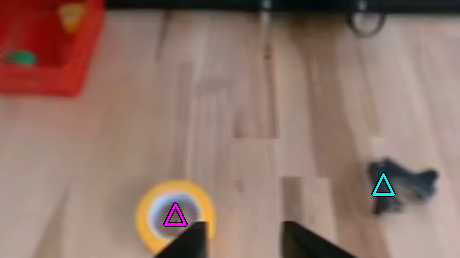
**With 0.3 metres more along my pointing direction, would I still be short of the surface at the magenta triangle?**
no

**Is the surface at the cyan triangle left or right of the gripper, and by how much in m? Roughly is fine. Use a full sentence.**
The left-right offset of the surface at the cyan triangle with respect to the end effector is 0.13 metres right.

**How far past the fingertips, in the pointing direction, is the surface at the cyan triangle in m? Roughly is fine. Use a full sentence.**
The approach-axis offset between the TCP and the surface at the cyan triangle is 0.17 metres.

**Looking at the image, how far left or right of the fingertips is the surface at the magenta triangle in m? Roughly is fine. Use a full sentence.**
The left/right gap between the gripper fingers and the surface at the magenta triangle measures 0.05 metres left.

